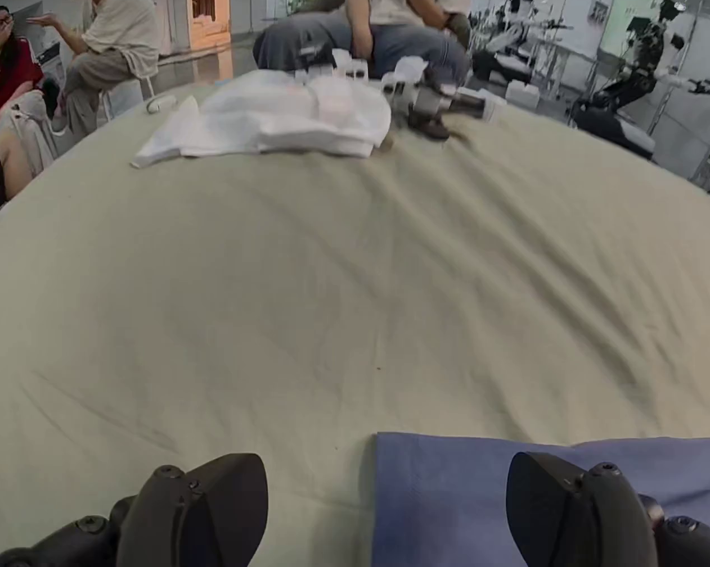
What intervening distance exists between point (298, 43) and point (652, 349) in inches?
35.47

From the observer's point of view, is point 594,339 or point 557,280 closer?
point 594,339

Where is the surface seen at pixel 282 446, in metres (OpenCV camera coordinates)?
(-0.037, 0.079, 0.141)

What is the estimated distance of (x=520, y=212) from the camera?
0.29m

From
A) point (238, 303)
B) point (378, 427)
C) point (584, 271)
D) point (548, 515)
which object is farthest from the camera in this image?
point (584, 271)

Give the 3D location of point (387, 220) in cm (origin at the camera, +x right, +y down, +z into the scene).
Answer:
(2.7, -5.3, 26.2)

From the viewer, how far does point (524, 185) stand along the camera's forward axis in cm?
33.3

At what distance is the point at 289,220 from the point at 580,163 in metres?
0.48

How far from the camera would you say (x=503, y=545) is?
0.10 m

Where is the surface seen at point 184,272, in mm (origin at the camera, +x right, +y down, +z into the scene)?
(-128, -10, 219)

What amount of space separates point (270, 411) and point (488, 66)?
3968 mm

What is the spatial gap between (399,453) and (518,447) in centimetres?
6.5

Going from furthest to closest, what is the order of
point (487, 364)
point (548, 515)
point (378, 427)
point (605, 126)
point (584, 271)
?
point (605, 126) > point (584, 271) > point (487, 364) > point (378, 427) > point (548, 515)

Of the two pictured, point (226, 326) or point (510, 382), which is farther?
point (226, 326)

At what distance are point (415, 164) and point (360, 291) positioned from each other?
199mm

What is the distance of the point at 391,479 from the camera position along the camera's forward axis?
5.13 inches

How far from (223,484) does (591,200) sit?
460 millimetres

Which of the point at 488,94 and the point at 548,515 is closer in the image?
the point at 548,515

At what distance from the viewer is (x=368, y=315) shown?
0.20 meters

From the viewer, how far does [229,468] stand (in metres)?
0.08

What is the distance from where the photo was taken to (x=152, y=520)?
0.167 ft

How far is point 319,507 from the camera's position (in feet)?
0.40

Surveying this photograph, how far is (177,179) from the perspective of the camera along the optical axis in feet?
1.03
